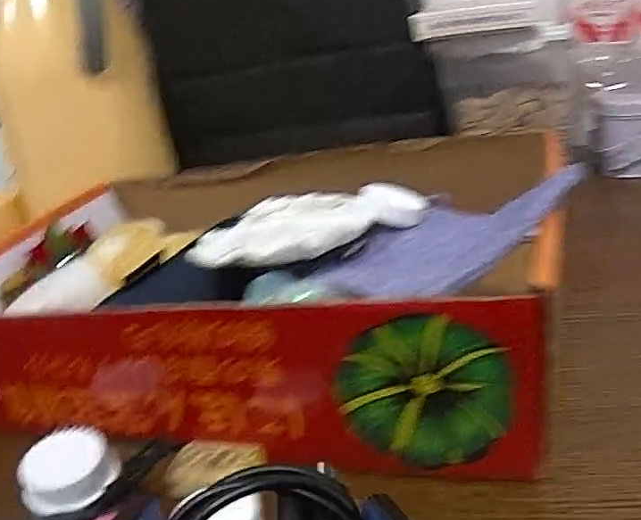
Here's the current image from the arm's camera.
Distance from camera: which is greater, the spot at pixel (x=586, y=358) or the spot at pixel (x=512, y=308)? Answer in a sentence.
It's the spot at pixel (x=586, y=358).
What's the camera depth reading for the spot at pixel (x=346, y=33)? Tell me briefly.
Depth: 554 millimeters.
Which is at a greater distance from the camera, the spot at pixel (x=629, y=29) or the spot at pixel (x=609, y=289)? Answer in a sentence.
The spot at pixel (x=629, y=29) is further away.
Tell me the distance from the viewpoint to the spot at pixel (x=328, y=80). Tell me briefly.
About 576 millimeters from the camera.
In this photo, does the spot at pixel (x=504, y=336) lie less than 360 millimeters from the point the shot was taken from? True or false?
true
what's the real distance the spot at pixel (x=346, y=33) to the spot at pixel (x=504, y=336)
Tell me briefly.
Roughly 426 millimeters.
